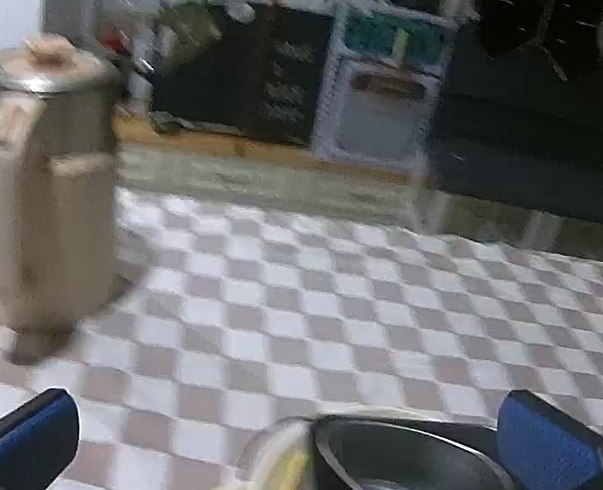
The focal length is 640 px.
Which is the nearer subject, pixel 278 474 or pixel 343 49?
pixel 278 474

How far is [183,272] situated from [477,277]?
34.8cm

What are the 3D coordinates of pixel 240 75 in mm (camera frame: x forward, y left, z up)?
(2253, 220, 618)

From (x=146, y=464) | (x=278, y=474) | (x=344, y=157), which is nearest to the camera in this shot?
(x=278, y=474)

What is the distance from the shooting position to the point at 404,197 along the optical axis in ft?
7.958

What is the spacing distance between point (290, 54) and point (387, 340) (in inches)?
70.13

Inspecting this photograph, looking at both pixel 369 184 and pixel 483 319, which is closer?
pixel 483 319

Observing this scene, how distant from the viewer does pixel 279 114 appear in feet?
7.614

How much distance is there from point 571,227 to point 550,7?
870 millimetres

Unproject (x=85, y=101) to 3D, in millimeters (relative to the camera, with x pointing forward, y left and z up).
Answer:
(471, 169, 113)

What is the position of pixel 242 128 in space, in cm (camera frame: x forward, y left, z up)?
(234.8, 22.1, 43.7)

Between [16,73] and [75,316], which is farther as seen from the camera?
[75,316]

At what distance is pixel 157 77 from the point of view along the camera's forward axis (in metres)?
2.265

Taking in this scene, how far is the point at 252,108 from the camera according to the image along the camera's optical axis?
2310 mm

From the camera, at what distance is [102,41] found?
248.5cm

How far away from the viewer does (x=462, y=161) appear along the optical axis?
2.116 meters

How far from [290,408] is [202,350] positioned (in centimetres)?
9.7

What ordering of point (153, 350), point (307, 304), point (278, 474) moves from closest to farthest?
point (278, 474)
point (153, 350)
point (307, 304)

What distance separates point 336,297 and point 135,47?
2.056 meters

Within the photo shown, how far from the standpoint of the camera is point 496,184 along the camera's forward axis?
2.052 meters

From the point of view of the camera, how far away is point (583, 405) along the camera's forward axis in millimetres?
567

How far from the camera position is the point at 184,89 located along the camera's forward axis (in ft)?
7.489

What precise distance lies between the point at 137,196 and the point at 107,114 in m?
0.268
